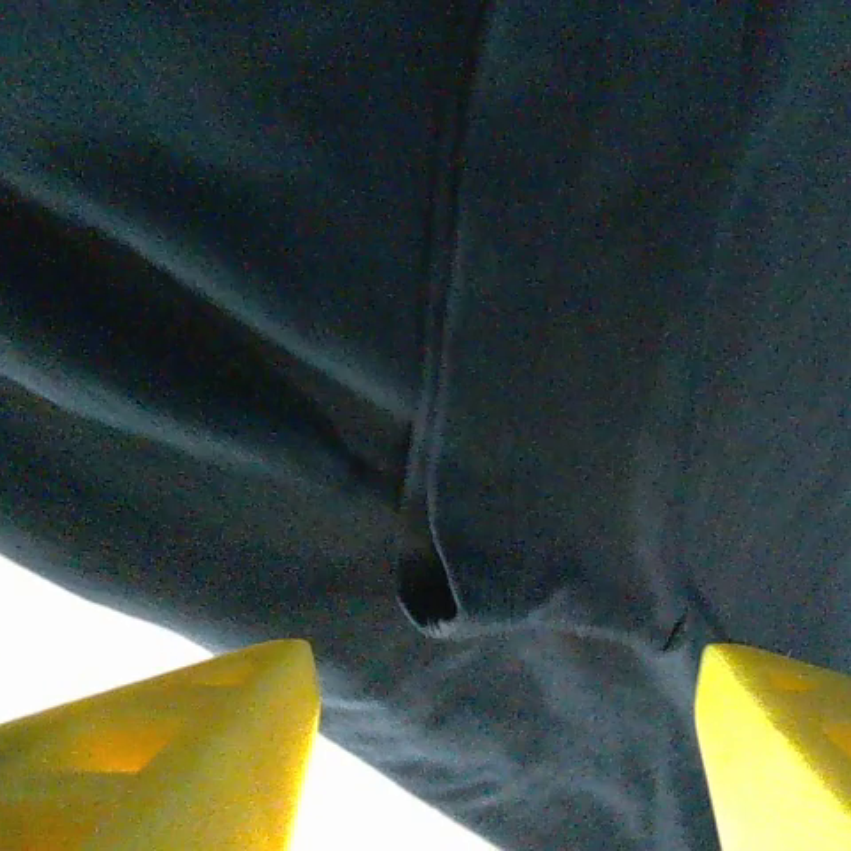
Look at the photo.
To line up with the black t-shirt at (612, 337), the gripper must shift right.
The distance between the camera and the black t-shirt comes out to 161 millimetres.
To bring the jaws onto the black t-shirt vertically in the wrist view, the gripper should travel 18 millimetres up.
